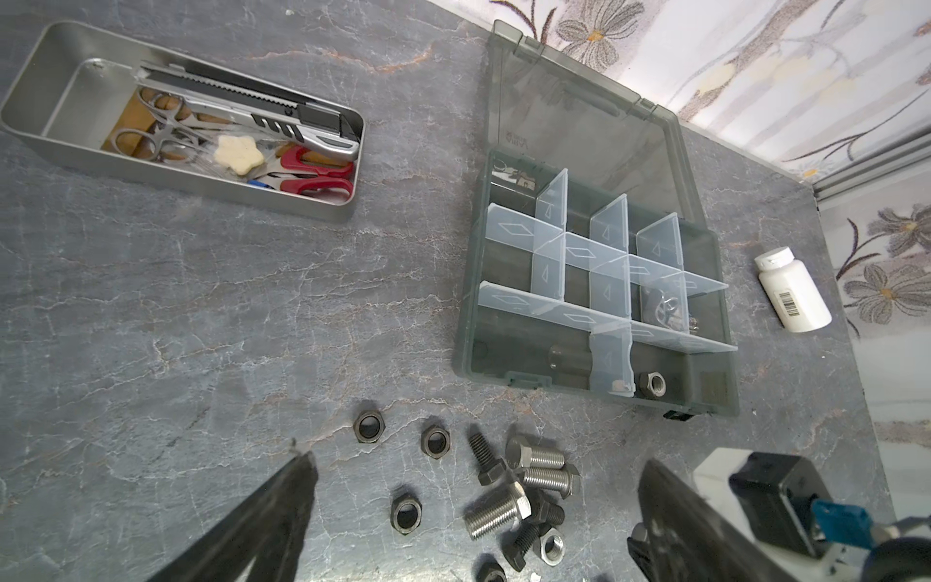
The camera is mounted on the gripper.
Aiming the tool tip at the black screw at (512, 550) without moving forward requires 0.03 meters to the right and 0.19 meters down.
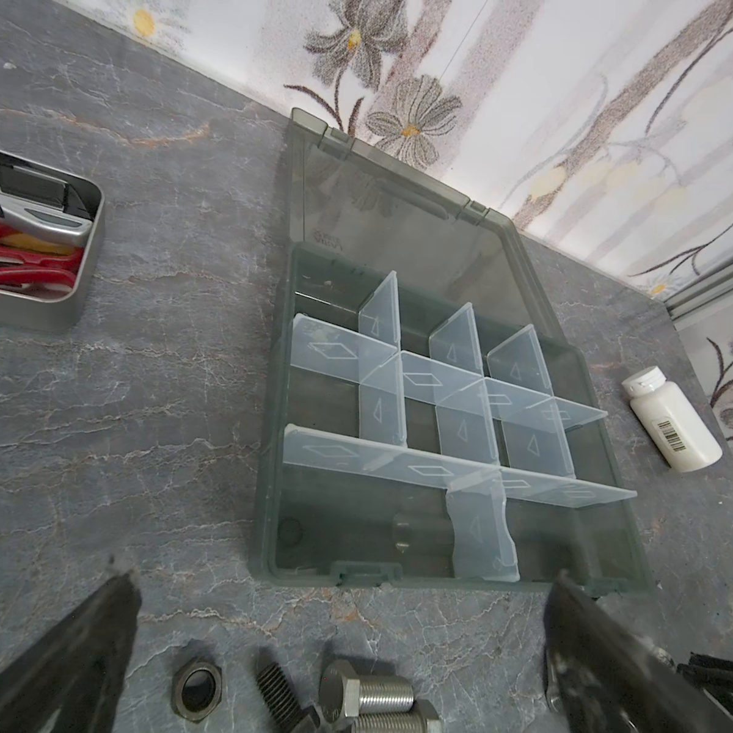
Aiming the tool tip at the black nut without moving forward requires 0.06 meters to the left and 0.12 meters down.
